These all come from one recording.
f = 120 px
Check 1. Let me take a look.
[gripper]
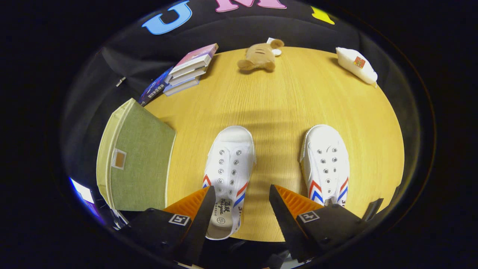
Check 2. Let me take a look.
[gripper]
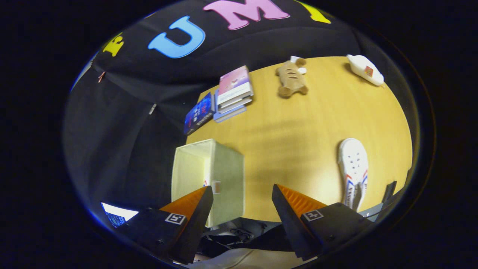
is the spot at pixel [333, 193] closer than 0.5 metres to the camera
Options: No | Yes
Yes
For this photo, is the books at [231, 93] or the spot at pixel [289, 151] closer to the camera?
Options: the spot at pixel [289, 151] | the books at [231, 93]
the spot at pixel [289, 151]
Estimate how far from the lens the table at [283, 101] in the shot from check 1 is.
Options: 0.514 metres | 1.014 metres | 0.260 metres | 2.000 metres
0.260 metres
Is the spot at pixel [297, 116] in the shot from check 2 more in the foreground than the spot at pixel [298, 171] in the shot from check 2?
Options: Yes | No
No
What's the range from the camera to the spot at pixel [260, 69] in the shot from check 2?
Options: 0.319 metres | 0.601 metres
0.601 metres
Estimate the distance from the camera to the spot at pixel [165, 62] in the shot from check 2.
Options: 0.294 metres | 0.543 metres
0.543 metres
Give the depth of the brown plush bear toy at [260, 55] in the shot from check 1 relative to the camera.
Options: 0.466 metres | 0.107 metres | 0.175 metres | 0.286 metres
0.286 metres
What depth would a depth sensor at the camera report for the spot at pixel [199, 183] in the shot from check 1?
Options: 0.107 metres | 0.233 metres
0.233 metres
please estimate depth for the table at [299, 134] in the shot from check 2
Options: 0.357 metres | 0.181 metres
0.357 metres
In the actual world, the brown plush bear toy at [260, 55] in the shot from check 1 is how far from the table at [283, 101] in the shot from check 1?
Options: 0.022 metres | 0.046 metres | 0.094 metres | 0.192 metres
0.192 metres
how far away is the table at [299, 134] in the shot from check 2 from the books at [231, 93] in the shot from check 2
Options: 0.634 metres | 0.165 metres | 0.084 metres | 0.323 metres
0.323 metres
